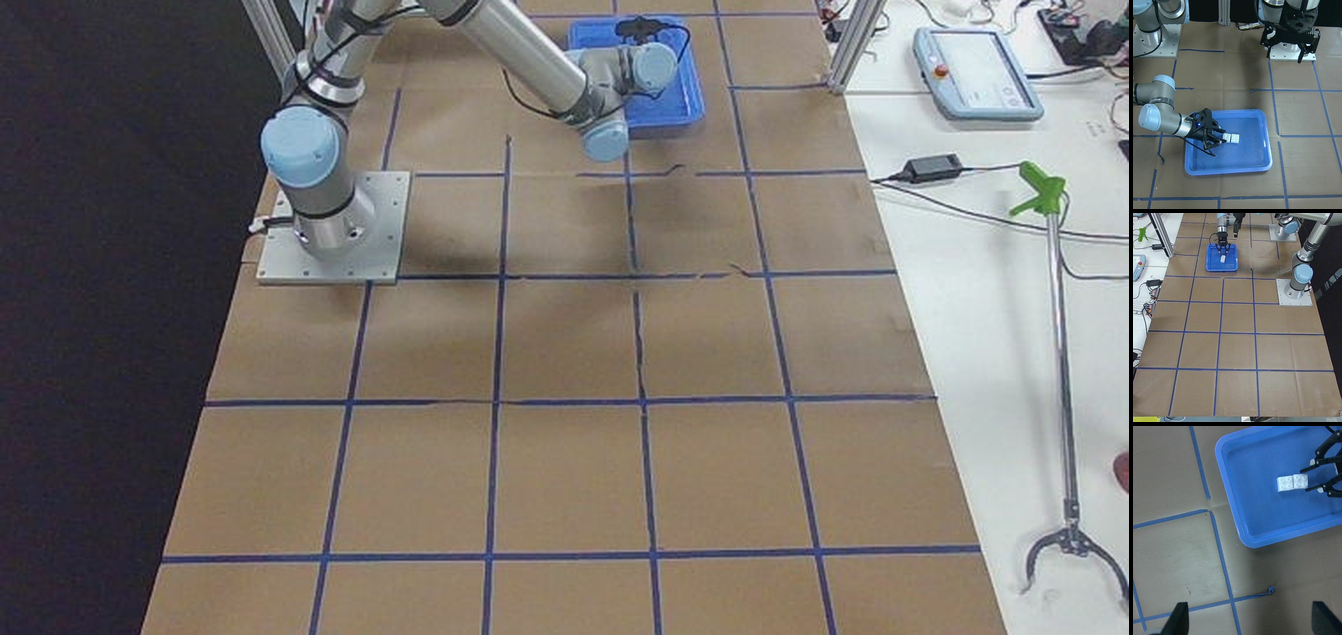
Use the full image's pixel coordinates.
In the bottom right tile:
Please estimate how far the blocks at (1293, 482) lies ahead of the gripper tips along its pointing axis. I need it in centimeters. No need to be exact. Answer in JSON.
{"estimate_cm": 33}
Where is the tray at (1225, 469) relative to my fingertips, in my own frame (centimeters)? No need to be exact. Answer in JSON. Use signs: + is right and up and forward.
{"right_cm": -4, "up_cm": 16, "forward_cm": 32}
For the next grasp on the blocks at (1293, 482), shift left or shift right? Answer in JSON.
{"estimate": "right"}
